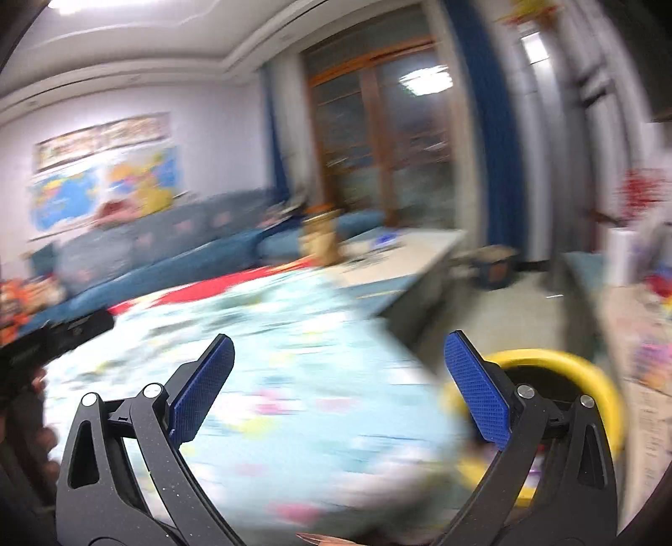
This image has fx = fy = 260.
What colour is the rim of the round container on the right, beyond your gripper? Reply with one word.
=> Yellow
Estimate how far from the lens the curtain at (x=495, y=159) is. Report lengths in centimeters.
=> 151 centimetres.
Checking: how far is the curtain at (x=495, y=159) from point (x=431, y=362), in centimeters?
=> 150 centimetres.
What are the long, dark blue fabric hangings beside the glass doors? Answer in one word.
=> Curtains
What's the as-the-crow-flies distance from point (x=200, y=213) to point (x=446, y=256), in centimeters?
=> 249 centimetres.
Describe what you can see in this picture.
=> Your gripper's two jaws are in front of a table covered with a patterned cloth in a blurry living room, with a sofa, maps on the wall and wood-framed glass doors behind it.
